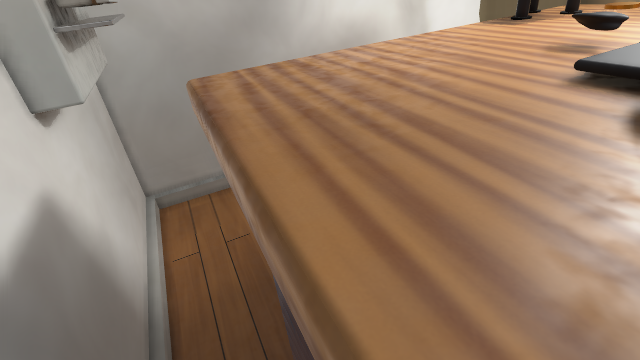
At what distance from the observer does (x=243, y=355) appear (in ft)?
3.850

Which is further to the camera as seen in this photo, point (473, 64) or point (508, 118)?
point (473, 64)

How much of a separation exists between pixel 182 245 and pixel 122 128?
0.725 m

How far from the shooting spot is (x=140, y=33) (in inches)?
66.38

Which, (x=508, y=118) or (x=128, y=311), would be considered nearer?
(x=508, y=118)

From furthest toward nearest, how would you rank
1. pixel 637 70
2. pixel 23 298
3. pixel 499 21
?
pixel 499 21
pixel 23 298
pixel 637 70

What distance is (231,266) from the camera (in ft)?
5.124

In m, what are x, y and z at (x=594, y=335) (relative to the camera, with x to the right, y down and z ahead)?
(0.122, 0.069, 0.150)

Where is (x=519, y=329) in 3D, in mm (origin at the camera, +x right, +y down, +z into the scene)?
(93, 69, 156)

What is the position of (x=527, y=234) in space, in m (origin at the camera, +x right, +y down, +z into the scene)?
(0.129, 0.034, 0.209)

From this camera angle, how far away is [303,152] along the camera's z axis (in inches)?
13.59

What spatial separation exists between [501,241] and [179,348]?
4.342ft

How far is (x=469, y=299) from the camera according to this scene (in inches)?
6.82

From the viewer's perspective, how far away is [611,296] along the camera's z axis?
16.6 centimetres

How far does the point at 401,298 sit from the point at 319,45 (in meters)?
2.129

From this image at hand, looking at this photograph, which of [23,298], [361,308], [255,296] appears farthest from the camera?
[255,296]

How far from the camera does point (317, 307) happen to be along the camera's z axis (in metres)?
0.185

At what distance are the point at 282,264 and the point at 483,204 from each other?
0.485 feet

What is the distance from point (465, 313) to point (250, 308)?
130.7cm

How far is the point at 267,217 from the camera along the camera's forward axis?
10.25 inches

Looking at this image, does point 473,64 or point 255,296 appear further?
point 255,296

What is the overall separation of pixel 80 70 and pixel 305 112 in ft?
2.735

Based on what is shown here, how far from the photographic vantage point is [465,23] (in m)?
2.512
